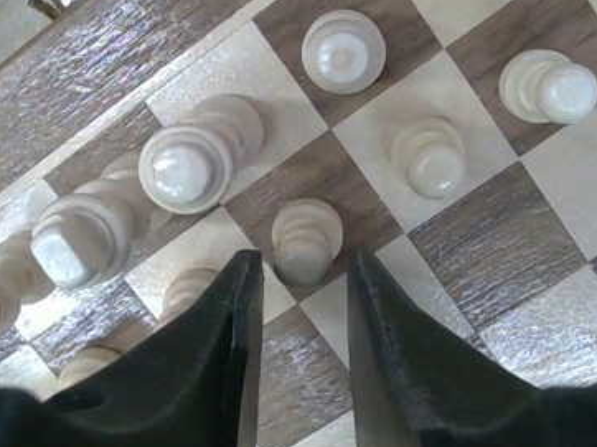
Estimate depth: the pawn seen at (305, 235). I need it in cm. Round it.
16 cm.
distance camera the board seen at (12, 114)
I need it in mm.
It's about 164 mm away.
